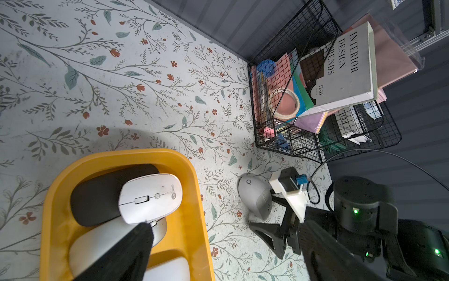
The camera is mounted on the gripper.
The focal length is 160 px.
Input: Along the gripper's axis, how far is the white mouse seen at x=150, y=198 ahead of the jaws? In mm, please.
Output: 93mm
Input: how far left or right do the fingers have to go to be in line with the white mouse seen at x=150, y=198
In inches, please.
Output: Left by 3.9in
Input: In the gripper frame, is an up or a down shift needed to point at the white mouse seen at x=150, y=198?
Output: Down
